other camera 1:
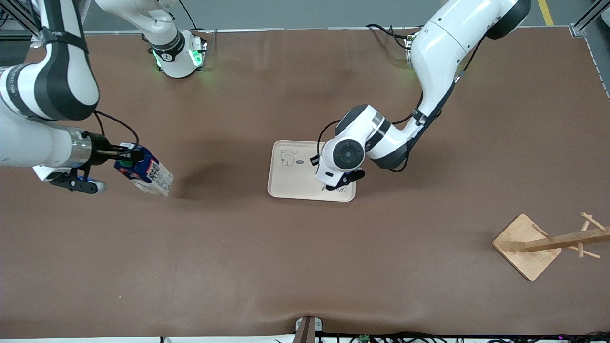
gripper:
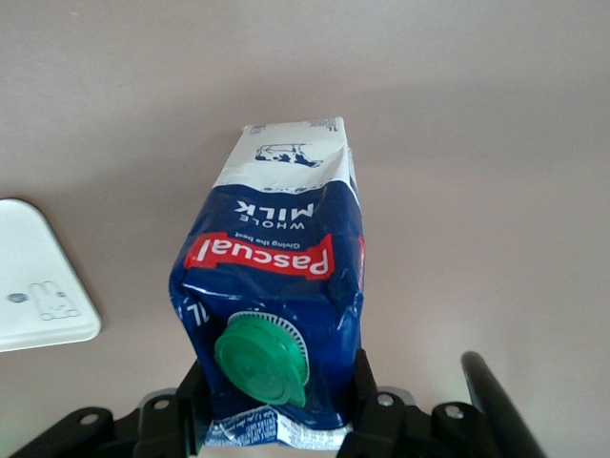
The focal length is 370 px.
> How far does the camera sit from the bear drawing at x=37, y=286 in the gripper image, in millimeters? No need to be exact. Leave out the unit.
489
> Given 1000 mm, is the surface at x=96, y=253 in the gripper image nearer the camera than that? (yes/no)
Yes
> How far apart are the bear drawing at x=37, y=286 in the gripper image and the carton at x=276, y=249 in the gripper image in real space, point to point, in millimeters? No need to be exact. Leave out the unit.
497
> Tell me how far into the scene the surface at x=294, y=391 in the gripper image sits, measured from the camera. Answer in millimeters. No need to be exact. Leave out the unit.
119
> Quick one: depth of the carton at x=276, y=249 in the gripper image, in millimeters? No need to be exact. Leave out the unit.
143
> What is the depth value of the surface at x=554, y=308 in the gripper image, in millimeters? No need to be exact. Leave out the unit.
483
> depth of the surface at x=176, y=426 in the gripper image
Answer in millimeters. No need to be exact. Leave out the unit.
103
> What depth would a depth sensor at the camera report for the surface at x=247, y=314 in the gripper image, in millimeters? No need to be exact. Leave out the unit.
122
